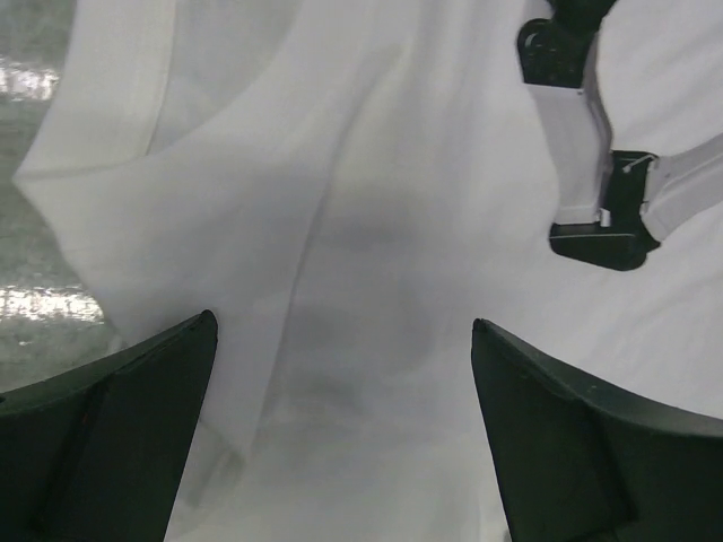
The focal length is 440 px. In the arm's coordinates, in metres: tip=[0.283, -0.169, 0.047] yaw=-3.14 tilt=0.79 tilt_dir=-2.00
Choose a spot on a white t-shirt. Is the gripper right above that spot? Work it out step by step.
White t-shirt: pixel (357, 209)
Going straight down, the gripper lands at: (312, 302)
Gap right in the image ~ 0.018 m
Gap up in the image ~ 0.038 m
Image right, in the arm's axes = (cos(yaw), sin(yaw)) = (cos(-3.14), sin(-3.14)) = (-1.000, -0.002)
Image up, in the arm's axes = (-sin(yaw), cos(yaw)) = (0.002, -1.000)
Move = gap right * image right + gap up * image up = 0.018 * (-1.000, -0.002) + 0.038 * (0.002, -1.000) = (-0.018, -0.038) m
Goal = tip + move = (0.283, -0.169) + (-0.018, -0.038) = (0.265, -0.207) m
Distance to move = sqrt((-0.018)**2 + (-0.038)**2) = 0.042 m
Lined up (within 0.02 m)? 0.042 >= 0.02, so no
